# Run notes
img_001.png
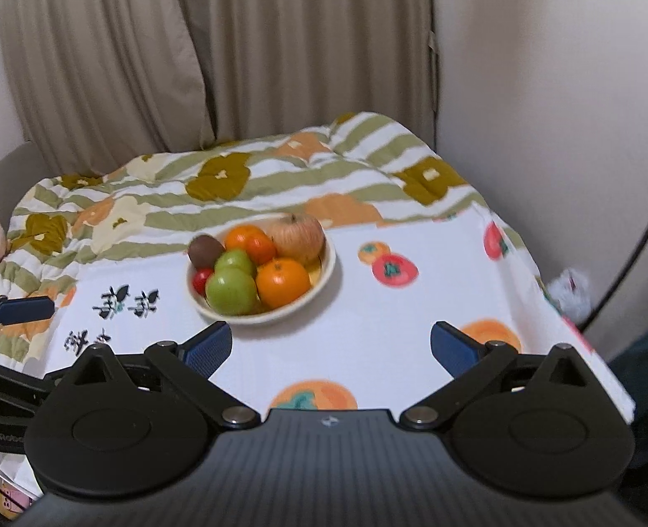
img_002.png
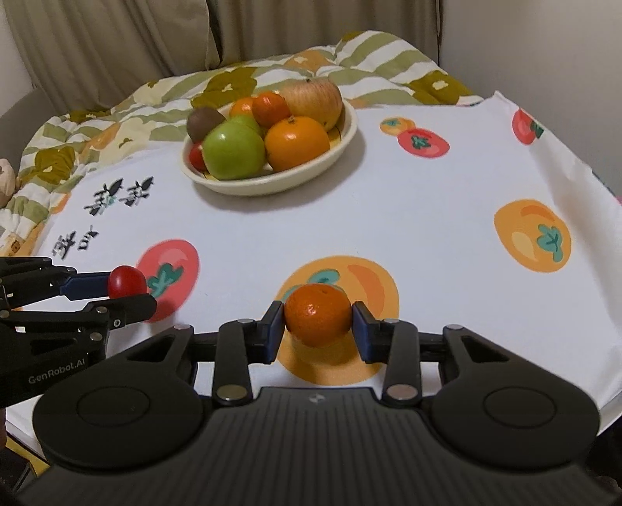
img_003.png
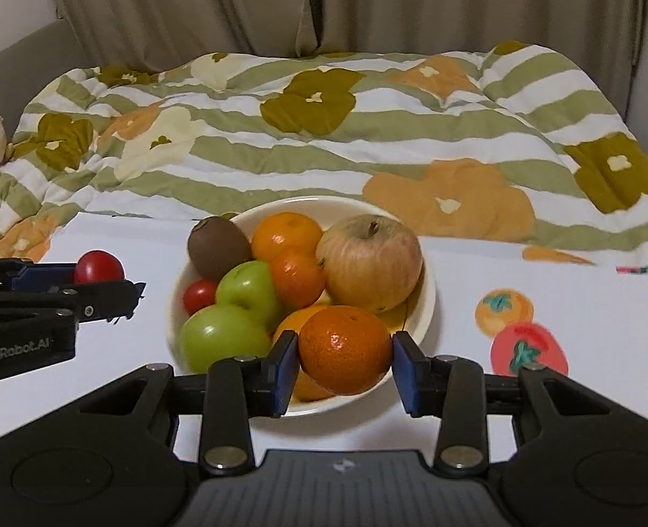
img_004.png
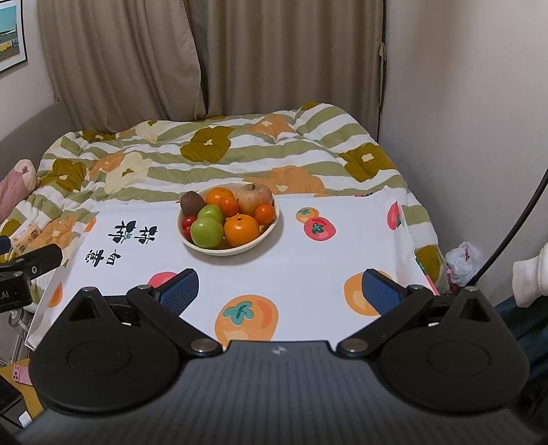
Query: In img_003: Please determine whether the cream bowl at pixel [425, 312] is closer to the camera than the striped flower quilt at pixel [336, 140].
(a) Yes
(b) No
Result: a
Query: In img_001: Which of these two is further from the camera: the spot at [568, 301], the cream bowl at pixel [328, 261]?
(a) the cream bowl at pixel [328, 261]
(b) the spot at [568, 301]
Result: b
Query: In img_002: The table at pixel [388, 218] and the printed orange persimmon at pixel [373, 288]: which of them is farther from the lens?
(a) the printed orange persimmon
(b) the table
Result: b
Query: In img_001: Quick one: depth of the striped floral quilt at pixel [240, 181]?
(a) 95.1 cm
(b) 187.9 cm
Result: a
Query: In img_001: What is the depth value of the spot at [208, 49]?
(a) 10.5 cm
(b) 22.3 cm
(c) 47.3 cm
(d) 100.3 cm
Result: d
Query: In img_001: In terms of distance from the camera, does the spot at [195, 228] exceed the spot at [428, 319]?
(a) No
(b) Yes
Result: b
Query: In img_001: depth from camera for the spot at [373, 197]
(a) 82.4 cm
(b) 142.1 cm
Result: a
